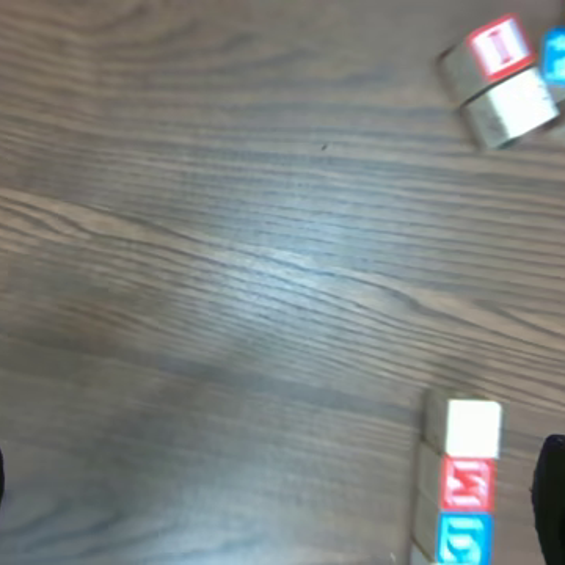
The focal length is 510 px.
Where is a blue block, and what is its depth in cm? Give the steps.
Position in the image: (466, 526)
Opposite edges: (438, 538), (492, 538)
Size in the image = 492 - 438 = 54 px
True size: about 3.0 cm
Depth = focal length * true size / size in the image = 510 * 3.0 / 54 = 28.3 cm
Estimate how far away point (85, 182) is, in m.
0.284
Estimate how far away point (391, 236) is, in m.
0.305
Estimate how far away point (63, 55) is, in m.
0.283
